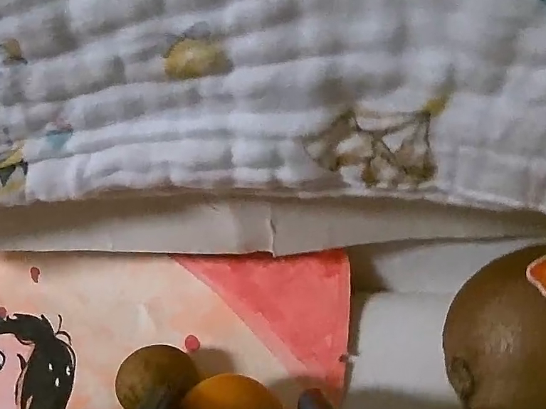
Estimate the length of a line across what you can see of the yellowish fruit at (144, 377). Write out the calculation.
Real size: about 2.9 cm
Edge pixels: (115, 388), (192, 360)
Apparent size = sqrt((192 - 115)^2 + (388 - 360)^2) = 82 px
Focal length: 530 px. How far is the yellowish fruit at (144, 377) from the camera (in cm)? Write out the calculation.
Depth = focal length * real size / apparent size = 530 * 2.9 / 82 = 18.7 cm
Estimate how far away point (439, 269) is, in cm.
18.5
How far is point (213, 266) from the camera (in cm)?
21.4
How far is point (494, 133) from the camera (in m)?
0.111
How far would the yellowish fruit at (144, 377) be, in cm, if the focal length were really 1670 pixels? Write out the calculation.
Depth = focal length * real size / apparent size = 1670 * 2.9 / 82 = 59.1 cm
